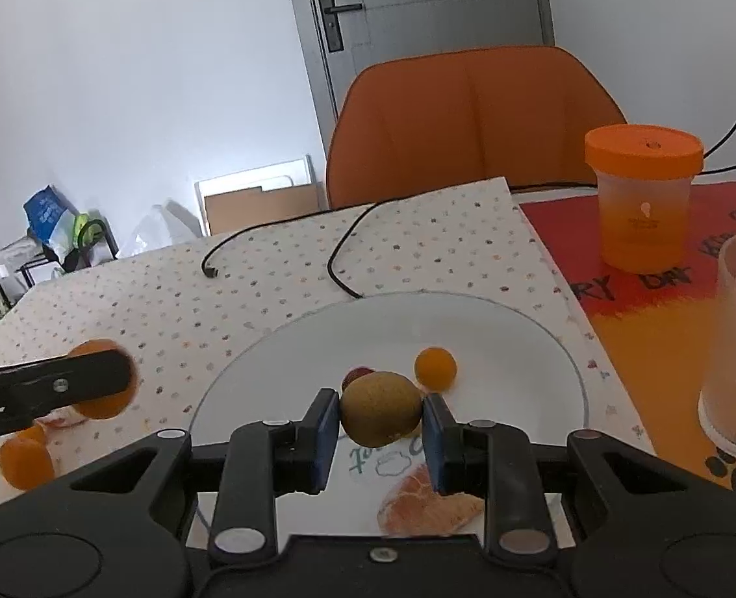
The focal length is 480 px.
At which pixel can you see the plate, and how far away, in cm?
[499, 324], 28.2 cm

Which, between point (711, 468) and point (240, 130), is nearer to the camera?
point (711, 468)

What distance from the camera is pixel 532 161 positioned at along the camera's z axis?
2.309 ft

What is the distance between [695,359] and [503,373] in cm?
13.6

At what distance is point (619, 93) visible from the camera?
112.5 centimetres

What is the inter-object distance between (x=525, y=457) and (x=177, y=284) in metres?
0.483

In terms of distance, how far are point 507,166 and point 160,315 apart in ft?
1.808

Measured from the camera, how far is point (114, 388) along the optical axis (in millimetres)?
154

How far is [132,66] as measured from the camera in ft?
5.032

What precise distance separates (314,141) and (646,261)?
59.72 inches

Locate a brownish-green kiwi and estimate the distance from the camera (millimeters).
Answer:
(380, 409), 126 millimeters

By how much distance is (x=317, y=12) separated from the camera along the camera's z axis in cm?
144.6

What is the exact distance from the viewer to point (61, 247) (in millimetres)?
1683

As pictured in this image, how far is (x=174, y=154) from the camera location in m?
1.721

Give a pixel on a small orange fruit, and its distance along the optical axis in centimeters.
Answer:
(434, 367), 27.8 centimeters

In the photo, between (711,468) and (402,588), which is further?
(711,468)

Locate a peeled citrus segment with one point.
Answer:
(425, 506)

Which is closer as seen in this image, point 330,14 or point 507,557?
point 507,557

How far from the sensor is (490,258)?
0.418m

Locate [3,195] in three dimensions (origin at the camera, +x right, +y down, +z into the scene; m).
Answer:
(-1.725, -0.472, 1.772)

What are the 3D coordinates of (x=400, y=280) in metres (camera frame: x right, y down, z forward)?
(0.028, -0.016, 0.413)
